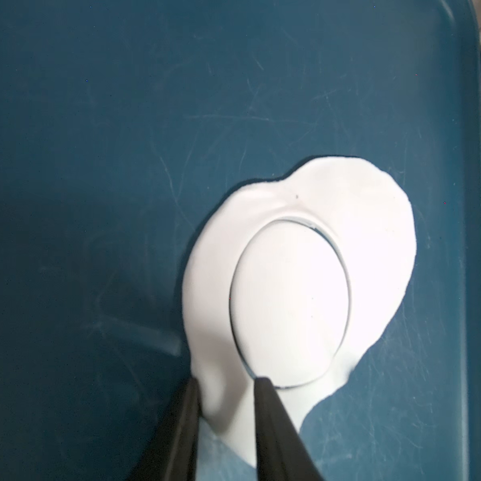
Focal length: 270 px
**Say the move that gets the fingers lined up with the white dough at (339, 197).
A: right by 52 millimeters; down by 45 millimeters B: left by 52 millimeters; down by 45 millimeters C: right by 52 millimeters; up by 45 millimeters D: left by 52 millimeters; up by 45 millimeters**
C

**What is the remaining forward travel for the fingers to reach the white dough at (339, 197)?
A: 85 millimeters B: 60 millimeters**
B

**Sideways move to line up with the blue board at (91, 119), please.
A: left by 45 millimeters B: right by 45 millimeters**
A

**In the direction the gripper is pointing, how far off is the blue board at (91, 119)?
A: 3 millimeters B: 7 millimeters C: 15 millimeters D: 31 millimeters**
D

